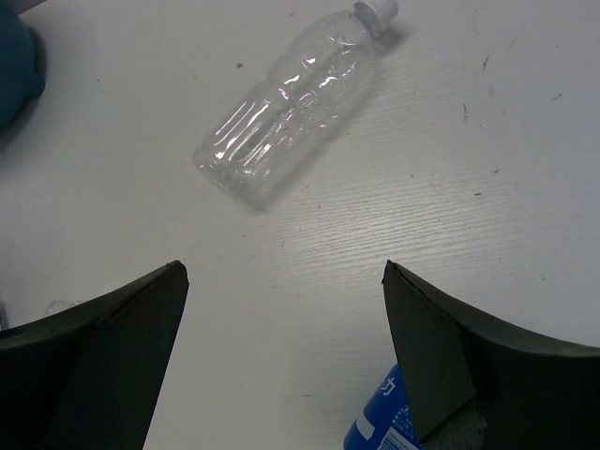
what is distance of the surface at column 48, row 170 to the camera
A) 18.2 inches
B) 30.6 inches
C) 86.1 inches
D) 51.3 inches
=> A
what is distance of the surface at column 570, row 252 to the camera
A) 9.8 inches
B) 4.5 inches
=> A
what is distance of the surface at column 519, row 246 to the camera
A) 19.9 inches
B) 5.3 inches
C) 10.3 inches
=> C
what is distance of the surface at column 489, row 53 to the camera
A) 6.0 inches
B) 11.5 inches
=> B
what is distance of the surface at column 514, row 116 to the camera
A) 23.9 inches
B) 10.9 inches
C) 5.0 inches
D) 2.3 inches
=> B
